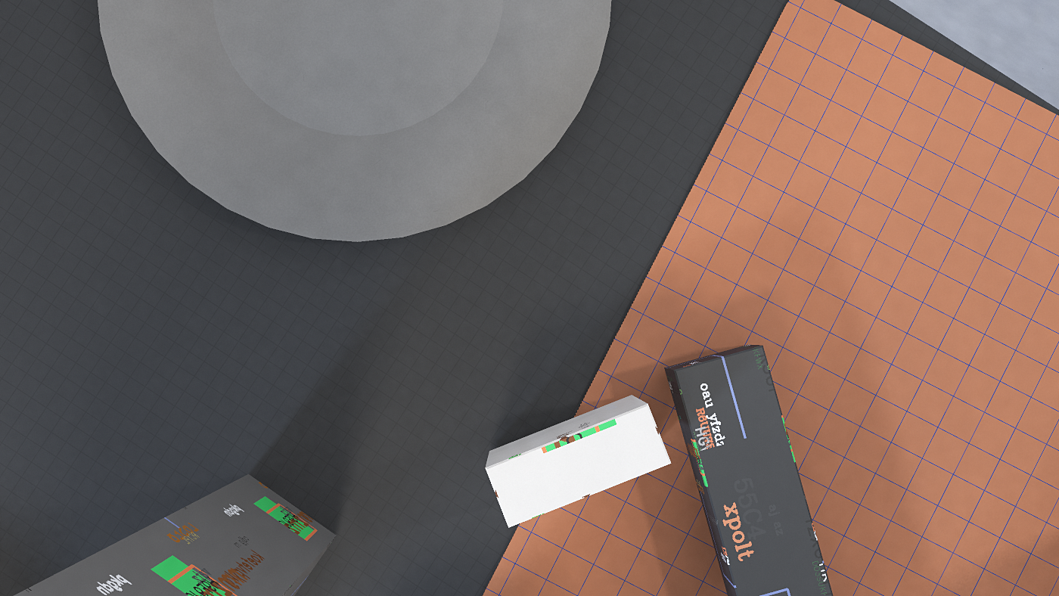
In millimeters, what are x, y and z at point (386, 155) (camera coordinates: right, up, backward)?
(-69, 68, -569)

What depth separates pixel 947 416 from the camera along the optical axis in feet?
1.880

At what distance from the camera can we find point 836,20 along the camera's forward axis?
0.578 meters

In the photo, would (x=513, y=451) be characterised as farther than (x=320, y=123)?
No

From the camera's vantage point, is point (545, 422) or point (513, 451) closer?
point (513, 451)

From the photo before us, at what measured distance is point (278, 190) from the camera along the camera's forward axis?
56.3 cm

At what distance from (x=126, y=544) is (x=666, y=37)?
346mm

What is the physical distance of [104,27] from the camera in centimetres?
56.3

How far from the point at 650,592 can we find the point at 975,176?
0.256 metres

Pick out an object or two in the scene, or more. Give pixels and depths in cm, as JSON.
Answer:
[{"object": "box", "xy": [576, 459], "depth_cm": 49.8}]

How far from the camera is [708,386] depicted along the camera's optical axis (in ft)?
1.757

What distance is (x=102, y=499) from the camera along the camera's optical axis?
22.47 inches

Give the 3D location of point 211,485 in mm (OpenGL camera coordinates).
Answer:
(-153, -90, -571)

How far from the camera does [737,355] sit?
53.6cm

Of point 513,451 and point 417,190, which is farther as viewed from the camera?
point 417,190

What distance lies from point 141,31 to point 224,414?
187 mm

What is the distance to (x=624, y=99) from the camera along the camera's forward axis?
22.78 inches

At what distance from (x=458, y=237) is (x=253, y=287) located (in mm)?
102
